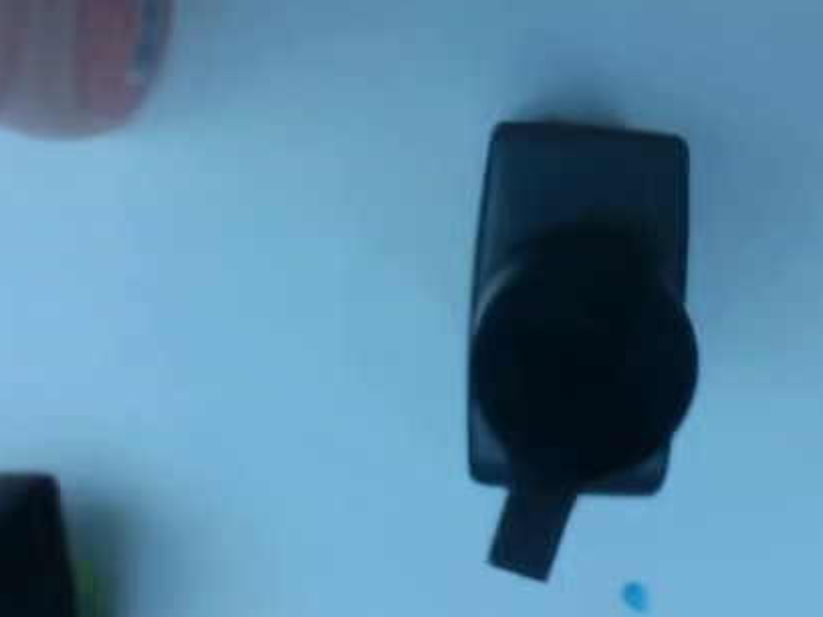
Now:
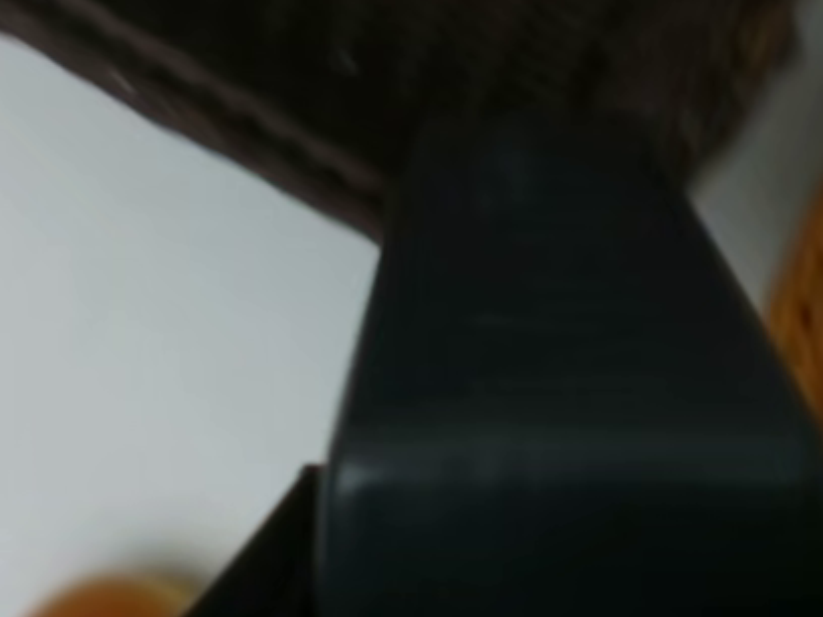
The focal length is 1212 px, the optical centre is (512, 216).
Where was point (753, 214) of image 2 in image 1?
out of view
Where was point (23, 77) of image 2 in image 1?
out of view
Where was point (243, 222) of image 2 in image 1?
out of view
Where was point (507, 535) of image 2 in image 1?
moved
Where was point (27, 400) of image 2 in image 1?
out of view
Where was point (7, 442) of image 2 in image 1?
out of view
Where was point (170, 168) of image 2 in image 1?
out of view
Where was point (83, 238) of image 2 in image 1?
out of view
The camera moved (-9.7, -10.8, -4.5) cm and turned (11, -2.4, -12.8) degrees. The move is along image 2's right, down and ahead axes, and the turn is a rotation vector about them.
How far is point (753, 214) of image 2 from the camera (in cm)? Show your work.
Match in image 1: out of view, so can't triangulate
Depth by eye ≈ 34.7 cm
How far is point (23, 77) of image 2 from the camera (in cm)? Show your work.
Match in image 1: out of view, so can't triangulate
Depth by eye ≈ 35.1 cm
